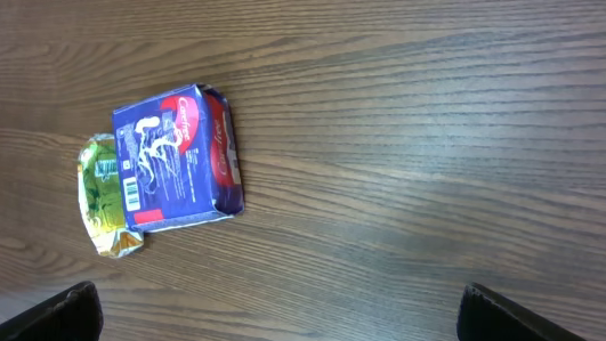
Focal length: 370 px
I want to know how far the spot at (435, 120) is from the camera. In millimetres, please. 322
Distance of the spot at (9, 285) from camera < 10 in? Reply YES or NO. NO
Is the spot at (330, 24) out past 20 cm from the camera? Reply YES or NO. YES
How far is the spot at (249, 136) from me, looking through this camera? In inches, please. 15.1
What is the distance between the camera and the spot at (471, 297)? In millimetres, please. 93
